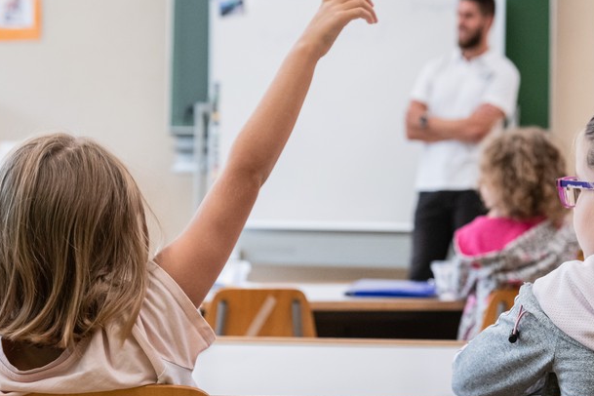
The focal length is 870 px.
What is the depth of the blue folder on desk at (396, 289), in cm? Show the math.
Edges: (346, 289), (436, 290)
Physical span ~ 26.3 cm
Span in pixels = sqrt((436 - 346)**2 + (290 - 289)**2) = 90 px
Distance from the camera = focal length * physical span / span in pixels = 870 * 26.3 / 90 = 254.2 cm
